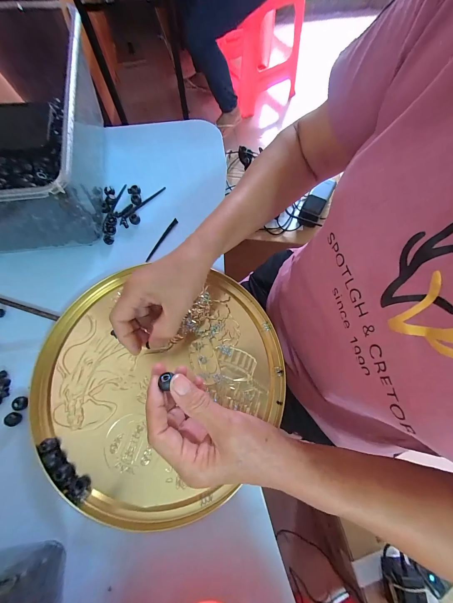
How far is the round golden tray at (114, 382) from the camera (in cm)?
31.3
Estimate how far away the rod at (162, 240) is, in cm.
38.4
